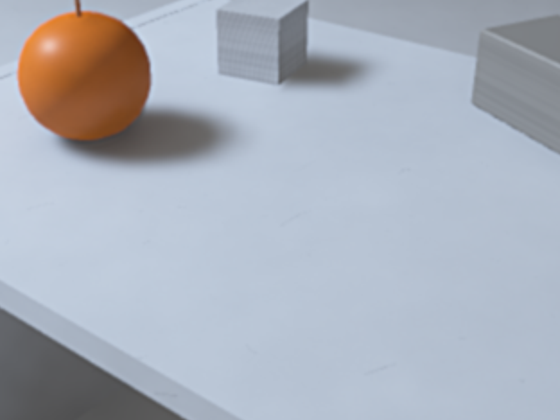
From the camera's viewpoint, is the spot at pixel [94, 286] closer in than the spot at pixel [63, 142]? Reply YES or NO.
YES
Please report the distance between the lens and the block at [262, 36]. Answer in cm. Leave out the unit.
47.5
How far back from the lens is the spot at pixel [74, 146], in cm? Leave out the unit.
42.1
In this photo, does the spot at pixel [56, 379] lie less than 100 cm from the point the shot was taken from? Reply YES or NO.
YES
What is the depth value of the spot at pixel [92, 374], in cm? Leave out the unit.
63.9
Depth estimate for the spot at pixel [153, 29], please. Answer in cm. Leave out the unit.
56.1
